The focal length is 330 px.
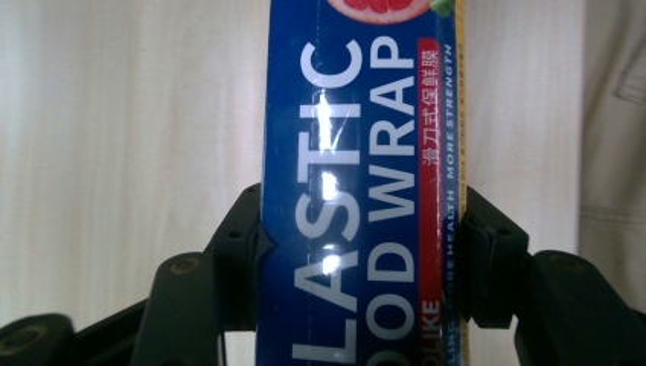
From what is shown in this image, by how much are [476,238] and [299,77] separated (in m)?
0.06

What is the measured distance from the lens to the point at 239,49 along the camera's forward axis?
211mm

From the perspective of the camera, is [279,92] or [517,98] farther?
[517,98]

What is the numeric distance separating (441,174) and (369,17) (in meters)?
0.04

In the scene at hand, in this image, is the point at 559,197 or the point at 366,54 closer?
the point at 366,54

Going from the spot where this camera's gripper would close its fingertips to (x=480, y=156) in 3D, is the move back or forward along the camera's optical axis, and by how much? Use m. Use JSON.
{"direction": "forward", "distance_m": 0.099}

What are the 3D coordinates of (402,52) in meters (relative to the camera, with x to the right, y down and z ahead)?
(0.020, -0.032, 0.082)

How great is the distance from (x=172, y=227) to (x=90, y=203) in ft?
0.18

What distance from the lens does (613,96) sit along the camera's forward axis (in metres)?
0.24

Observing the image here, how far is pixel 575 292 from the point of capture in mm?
60

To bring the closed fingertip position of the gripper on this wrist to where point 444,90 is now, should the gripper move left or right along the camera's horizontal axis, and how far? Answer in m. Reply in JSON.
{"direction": "right", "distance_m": 0.020}

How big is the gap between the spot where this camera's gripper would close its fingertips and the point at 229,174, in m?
0.12

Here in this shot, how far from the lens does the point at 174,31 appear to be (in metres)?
0.21

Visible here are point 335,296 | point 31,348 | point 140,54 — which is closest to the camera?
point 31,348

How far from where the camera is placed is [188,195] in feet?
0.69

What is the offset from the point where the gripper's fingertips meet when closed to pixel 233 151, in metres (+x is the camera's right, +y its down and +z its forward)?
(-0.067, -0.028, 0.097)

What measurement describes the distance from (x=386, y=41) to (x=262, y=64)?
0.14m

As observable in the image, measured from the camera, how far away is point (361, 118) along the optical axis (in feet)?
0.27

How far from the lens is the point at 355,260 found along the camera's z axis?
0.08 metres

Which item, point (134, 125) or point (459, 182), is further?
point (134, 125)

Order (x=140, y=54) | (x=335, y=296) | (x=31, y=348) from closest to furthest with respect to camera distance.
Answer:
(x=31, y=348) < (x=335, y=296) < (x=140, y=54)

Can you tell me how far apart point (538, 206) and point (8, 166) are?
341 mm

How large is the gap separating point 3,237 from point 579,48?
1.276 ft

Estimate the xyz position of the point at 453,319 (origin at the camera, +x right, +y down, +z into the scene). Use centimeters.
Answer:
(3.0, 3.2, 7.7)

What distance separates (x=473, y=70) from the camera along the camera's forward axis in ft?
0.69

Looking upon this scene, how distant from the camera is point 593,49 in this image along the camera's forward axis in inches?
9.07

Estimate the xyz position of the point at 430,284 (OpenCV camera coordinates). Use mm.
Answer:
(24, 23, 75)
